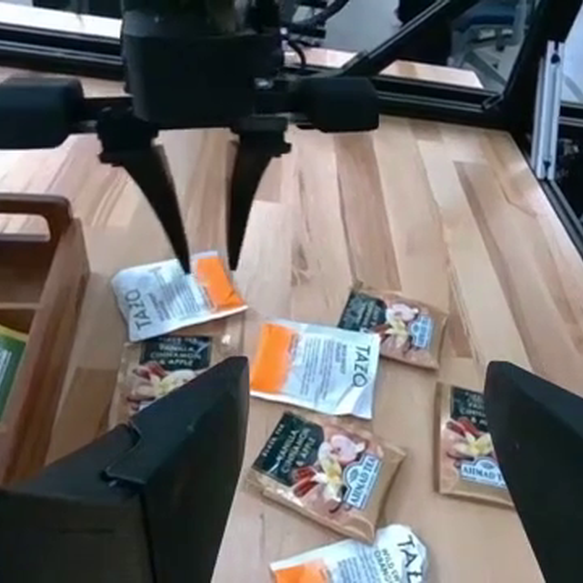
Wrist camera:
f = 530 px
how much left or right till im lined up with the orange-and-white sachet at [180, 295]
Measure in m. 0.117 to the left
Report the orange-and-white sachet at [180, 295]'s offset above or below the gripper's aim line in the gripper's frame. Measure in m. 0.071 down
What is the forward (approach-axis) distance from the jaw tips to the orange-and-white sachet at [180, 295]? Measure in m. 0.253
